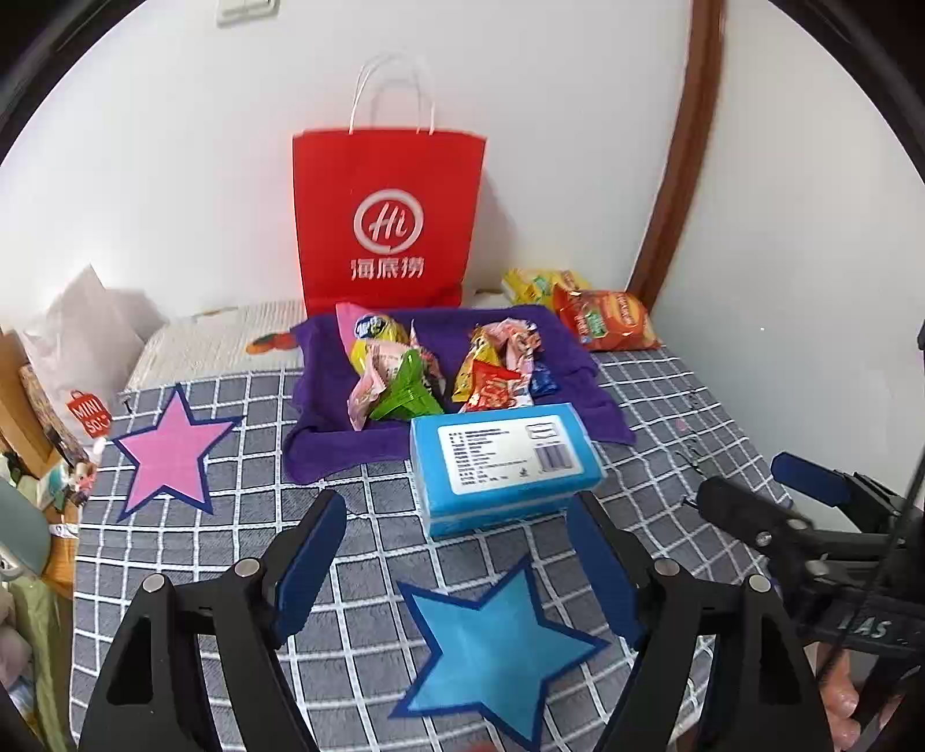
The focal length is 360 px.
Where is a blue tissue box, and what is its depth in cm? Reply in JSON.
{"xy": [489, 468], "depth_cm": 27.5}
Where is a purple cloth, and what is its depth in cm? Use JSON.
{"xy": [322, 445], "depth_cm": 30.0}
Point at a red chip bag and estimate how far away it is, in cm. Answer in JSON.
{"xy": [605, 319], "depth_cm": 50.1}
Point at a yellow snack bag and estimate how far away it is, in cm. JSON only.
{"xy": [480, 348], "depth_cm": 39.2}
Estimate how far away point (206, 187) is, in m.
0.35
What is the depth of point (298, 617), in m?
0.07
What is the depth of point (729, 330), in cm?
53.8
